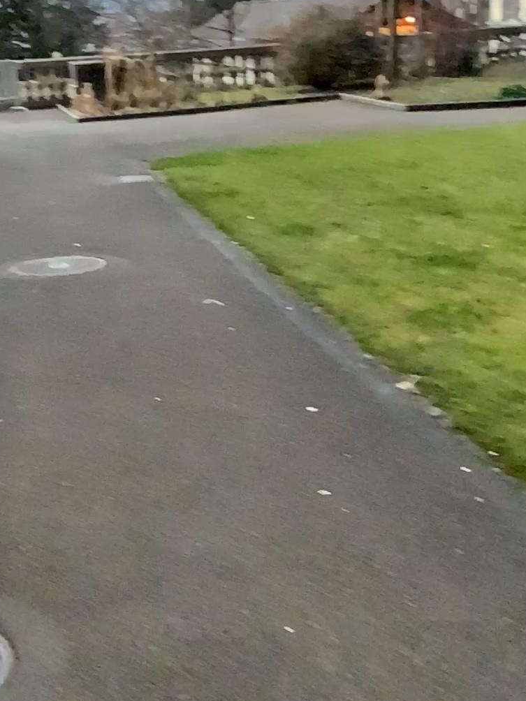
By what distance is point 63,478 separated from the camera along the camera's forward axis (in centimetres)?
384

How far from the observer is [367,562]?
127 inches

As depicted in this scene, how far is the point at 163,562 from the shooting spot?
3240mm

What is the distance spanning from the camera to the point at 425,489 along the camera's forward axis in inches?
146

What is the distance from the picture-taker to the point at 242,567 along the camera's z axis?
10.5 feet

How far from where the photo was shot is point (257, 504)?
3.62 m
